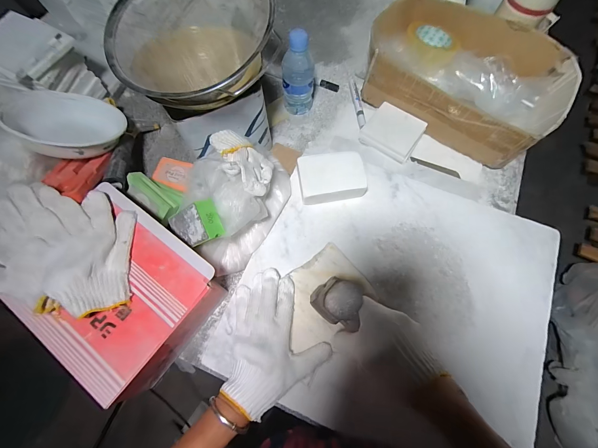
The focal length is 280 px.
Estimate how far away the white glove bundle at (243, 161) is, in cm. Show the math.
Edges: (211, 134), (268, 189)
Physical size across the view: about 12.3 cm
Size in the image = sqrt((268 - 211)^2 + (189 - 134)^2) = 79 px
Depth = focal length * physical size / size in the image = 280 * 12.3 / 79 = 43.6 cm
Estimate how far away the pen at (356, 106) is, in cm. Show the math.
Edges: (351, 78), (363, 126)
Physical size across the view: about 10.8 cm
Size in the image = sqrt((363 - 351)^2 + (126 - 78)^2) = 49 px
Depth = focal length * physical size / size in the image = 280 * 10.8 / 49 = 61.7 cm
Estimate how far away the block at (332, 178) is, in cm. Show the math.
Edges: (299, 183), (365, 171)
Physical size across the view: about 11.6 cm
Size in the image = sqrt((365 - 299)^2 + (183 - 171)^2) = 67 px
Depth = focal length * physical size / size in the image = 280 * 11.6 / 67 = 48.5 cm
